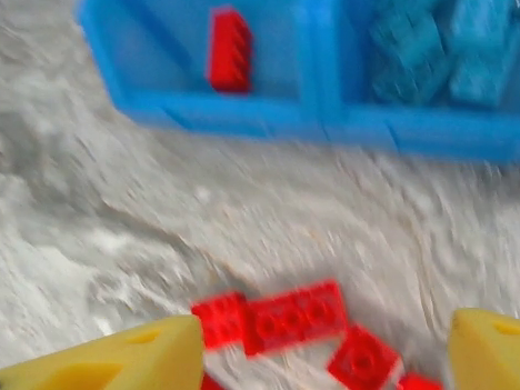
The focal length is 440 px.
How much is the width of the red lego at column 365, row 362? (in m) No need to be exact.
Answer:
About 0.03 m.
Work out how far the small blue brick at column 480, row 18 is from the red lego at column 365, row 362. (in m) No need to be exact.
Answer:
About 0.22 m.
